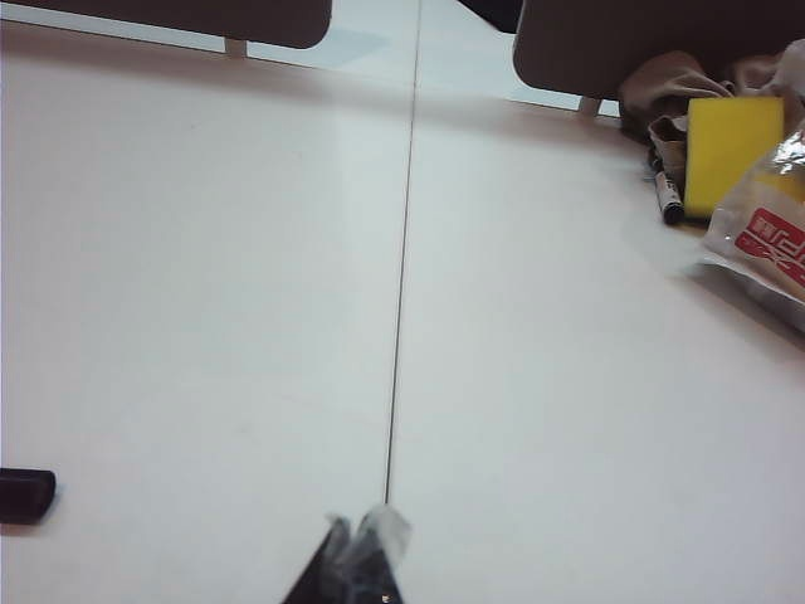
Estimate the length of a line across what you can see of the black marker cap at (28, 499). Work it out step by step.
Real size ≈ 1.9 cm
Opposite edges: (28, 469), (28, 525)
Apparent size = 525 - 469 = 56 px
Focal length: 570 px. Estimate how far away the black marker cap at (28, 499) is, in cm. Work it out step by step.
Depth = focal length · real size / apparent size = 570 · 1.9 / 56 = 19.3 cm
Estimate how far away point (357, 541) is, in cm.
21.5
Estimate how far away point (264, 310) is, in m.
0.311
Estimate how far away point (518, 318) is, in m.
0.339
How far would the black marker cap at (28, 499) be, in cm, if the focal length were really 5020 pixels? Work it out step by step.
Depth = focal length · real size / apparent size = 5020 · 1.9 / 56 = 170.3 cm
